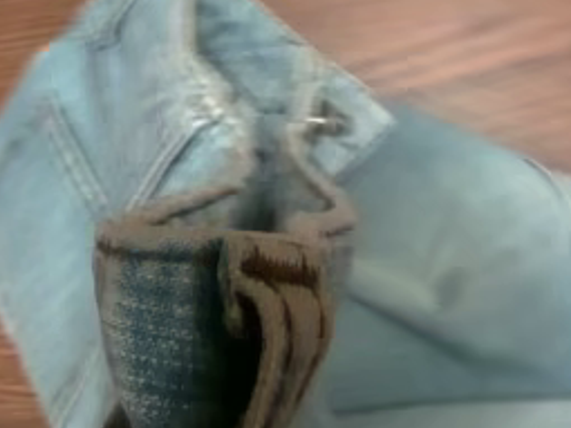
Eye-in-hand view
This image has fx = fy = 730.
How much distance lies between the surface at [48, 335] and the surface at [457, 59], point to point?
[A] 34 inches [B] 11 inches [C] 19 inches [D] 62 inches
[B]
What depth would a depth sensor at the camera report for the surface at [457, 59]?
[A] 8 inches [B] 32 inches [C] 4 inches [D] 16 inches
[D]
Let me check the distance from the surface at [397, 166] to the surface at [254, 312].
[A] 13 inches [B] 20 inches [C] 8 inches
[A]
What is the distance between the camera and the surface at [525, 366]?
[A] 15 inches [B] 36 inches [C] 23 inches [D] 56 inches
[A]
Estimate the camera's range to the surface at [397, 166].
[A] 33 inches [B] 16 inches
[B]
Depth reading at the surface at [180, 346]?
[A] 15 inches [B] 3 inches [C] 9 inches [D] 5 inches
[B]
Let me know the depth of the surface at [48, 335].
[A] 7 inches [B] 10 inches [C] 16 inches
[C]
